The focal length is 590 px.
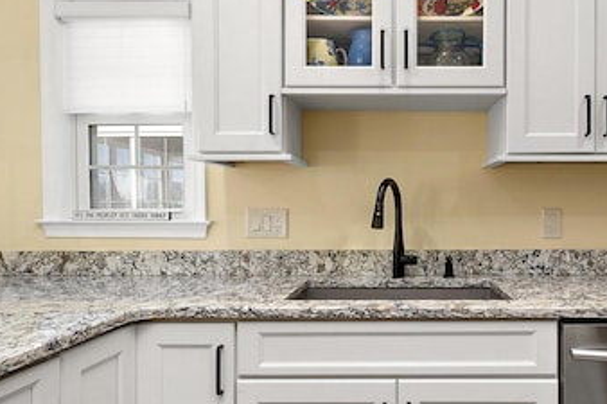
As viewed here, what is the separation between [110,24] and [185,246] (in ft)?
3.14

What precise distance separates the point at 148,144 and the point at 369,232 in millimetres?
1013

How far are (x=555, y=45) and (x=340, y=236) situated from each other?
1080 mm

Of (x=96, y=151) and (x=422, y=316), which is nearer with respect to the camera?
(x=422, y=316)

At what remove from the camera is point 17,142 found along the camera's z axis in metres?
2.62

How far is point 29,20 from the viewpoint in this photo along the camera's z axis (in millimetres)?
2605

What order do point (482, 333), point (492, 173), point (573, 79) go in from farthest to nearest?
point (492, 173) → point (573, 79) → point (482, 333)

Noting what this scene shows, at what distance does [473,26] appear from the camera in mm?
1972

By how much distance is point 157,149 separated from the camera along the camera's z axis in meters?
2.61

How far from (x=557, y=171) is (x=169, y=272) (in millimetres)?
1597

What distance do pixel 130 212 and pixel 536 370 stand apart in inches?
69.2

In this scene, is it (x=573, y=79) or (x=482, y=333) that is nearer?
(x=482, y=333)

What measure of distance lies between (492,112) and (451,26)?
0.38 metres

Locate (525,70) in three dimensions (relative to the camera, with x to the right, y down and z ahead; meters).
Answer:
(0.75, -0.44, 1.91)

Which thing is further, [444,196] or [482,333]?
[444,196]

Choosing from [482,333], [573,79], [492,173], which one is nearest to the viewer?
[482,333]

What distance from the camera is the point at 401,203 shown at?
7.54 ft

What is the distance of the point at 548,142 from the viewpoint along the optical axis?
1.90 m

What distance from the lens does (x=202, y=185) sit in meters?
2.48

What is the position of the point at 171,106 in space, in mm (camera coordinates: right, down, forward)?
(-523, -387, 2522)

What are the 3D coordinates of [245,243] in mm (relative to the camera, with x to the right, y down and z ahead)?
(-225, 168, 2440)

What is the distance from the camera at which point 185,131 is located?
2.55 m

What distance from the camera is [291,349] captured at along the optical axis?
66.5 inches
